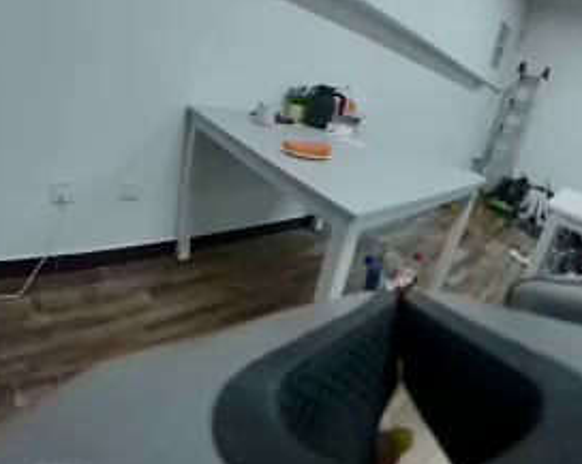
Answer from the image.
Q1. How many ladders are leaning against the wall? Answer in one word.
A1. One

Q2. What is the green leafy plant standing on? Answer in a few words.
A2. On the white table

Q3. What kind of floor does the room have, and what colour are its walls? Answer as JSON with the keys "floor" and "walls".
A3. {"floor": "wood-look planks", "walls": "white"}

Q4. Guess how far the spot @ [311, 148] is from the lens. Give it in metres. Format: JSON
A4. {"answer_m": 1.02}

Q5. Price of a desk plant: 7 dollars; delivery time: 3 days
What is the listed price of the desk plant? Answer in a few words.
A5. 7 dollars

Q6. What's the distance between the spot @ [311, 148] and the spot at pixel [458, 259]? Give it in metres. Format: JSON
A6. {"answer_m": 1.57}

